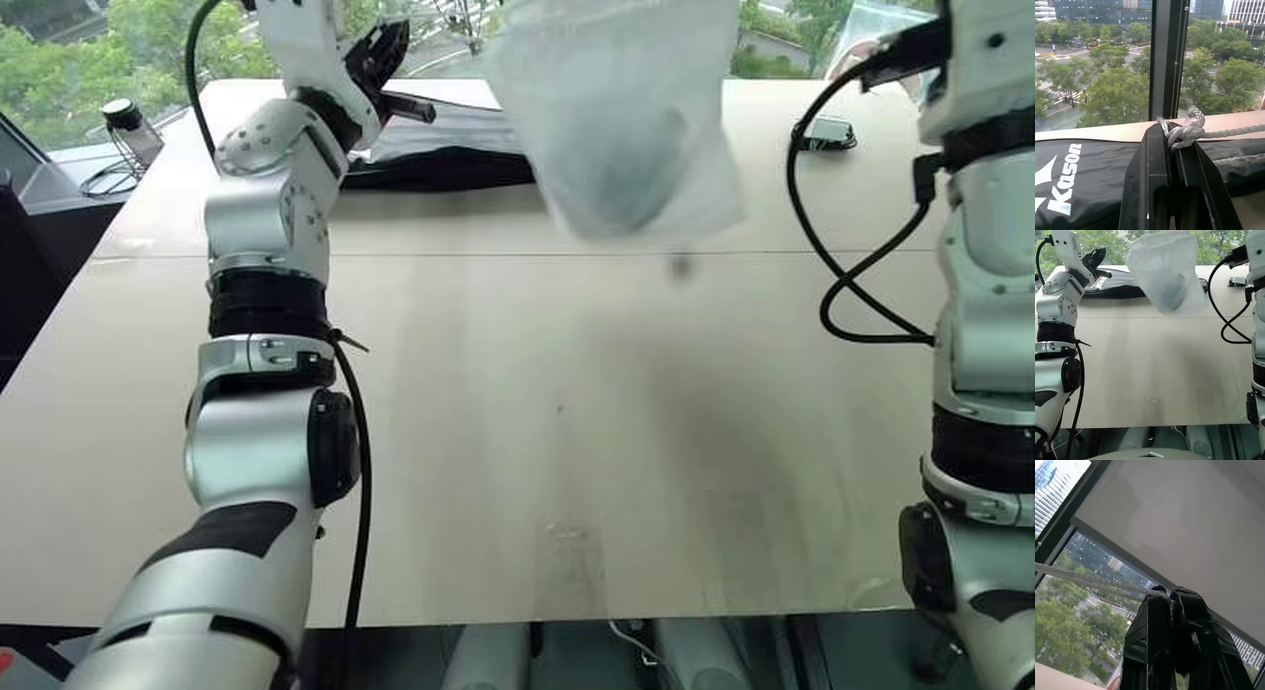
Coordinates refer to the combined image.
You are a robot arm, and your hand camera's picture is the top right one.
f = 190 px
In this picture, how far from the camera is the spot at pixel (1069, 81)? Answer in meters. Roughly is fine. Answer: It's about 0.88 m away.
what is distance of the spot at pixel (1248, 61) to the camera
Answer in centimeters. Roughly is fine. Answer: About 99 cm from the camera.
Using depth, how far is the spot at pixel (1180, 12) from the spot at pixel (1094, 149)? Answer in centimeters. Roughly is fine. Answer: Just about 64 cm.
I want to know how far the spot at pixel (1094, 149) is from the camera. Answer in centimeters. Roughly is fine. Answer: The spot at pixel (1094, 149) sits about 31 cm away.
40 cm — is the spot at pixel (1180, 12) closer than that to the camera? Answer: no
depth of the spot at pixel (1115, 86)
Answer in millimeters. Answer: 950 mm or so.
